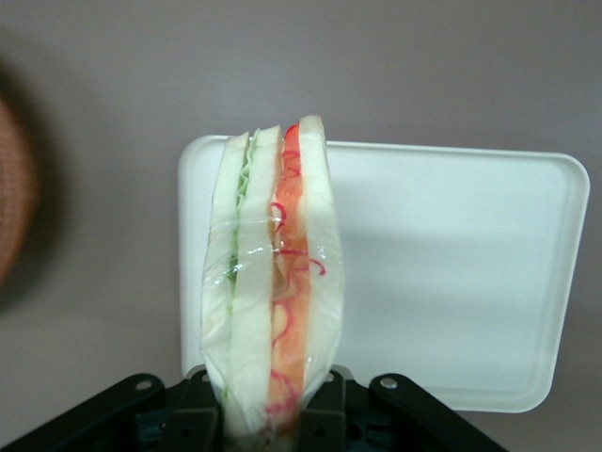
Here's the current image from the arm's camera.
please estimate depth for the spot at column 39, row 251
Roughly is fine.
36 cm
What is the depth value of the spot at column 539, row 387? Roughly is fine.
38 cm
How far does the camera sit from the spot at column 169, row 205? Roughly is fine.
35 cm
